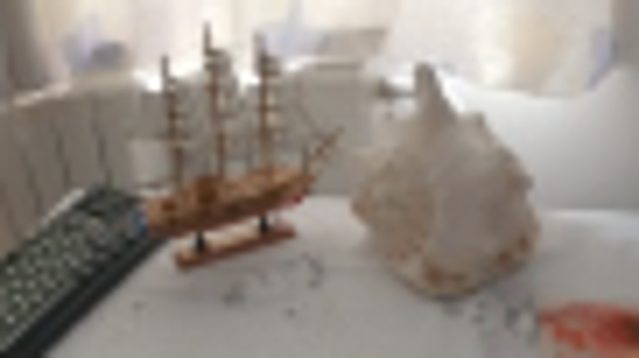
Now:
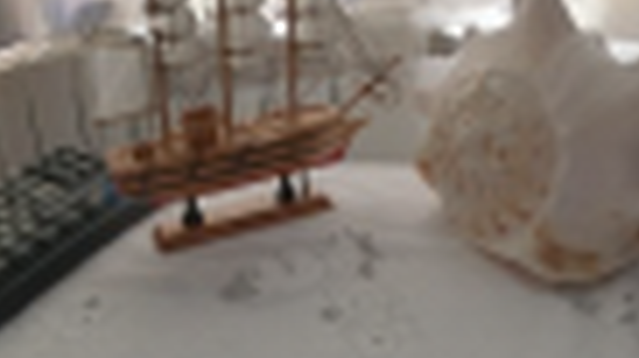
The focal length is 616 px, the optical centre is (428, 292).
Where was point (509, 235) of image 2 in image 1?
[407, 261]
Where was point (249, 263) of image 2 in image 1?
[239, 278]
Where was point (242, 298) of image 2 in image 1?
[236, 303]
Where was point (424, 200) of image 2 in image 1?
[357, 232]
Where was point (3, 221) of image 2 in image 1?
[67, 247]
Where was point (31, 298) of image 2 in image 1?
[94, 303]
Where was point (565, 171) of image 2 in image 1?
[441, 222]
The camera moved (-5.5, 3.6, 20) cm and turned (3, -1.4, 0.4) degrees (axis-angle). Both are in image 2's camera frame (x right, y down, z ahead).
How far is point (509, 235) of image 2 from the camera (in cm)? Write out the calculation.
Same point in image 1: (407, 261)
Lens distortion: small
With the camera's turn undone = (407, 261) rotated by (-3, 1.4, -0.4) degrees = (422, 293)
Parallax in x = 422 − 509 = -87 px
Pixels from centre = 422 − 428 = -6 px
Depth = (focal length × move right − pixels from centre × move ahead) / parallax = (616 × (-5.5) − (-6) × 20) / (-87) = (-3388 − (-120)) / (-87) = -3268 / (-87) = 37.6 cm
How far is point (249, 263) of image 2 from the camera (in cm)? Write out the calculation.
Same point in image 1: (239, 278)
Lens distortion: too large to triangulate
Depth ≈ 37.8 cm
